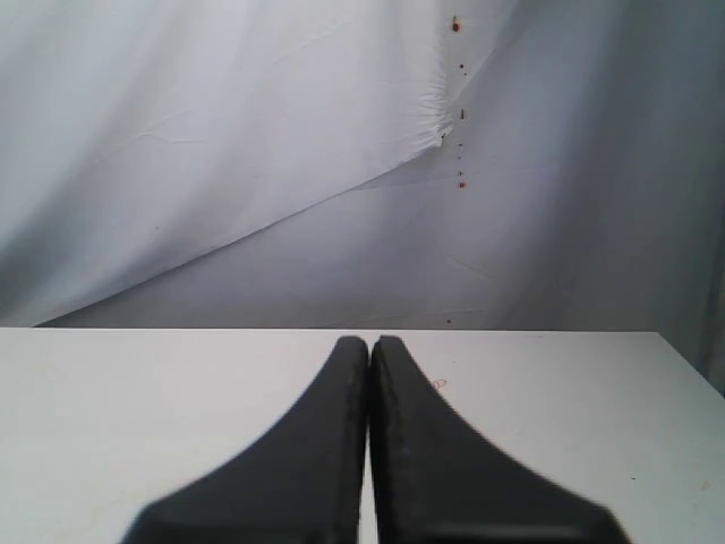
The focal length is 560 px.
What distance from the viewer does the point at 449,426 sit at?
8.3 cm

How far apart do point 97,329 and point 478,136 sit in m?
0.544

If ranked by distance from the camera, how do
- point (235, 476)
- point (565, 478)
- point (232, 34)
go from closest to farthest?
point (235, 476) → point (565, 478) → point (232, 34)

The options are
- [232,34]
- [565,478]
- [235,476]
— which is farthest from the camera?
[232,34]

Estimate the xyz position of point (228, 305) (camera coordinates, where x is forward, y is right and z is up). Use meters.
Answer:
(0.774, -0.184, -0.077)

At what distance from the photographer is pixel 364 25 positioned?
25.66 inches

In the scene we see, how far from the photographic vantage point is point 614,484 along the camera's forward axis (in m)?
0.450

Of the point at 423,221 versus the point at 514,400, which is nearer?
the point at 514,400

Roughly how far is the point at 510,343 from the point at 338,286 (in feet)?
0.794

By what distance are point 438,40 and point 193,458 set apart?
1.707 ft

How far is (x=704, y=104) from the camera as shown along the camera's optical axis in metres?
0.703

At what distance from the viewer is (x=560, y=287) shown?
0.793 m

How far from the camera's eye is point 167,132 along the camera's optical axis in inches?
26.75

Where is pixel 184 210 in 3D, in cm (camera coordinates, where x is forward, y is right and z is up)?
(71.3, -22.5, 5.0)

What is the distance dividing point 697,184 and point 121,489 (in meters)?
0.750

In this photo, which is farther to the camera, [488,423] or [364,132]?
[364,132]

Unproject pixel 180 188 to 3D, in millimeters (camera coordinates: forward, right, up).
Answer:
(703, -226, 76)

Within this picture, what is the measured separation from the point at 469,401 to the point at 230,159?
403 mm

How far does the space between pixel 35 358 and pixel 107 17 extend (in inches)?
15.47

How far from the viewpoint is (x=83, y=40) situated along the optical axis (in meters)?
0.632

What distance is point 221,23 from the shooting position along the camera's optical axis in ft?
2.106

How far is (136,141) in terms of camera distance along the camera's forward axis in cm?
68.0

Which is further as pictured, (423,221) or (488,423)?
(423,221)
